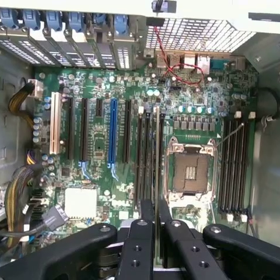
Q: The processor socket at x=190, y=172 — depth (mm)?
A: around 334 millimetres
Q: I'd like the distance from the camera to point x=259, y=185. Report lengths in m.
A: around 0.328 metres
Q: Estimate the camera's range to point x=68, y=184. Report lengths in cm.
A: around 32.9 centimetres
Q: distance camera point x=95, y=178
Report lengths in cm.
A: around 33.0 centimetres
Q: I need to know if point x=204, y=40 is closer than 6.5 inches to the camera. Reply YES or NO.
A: NO
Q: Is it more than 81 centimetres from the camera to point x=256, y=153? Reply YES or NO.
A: NO
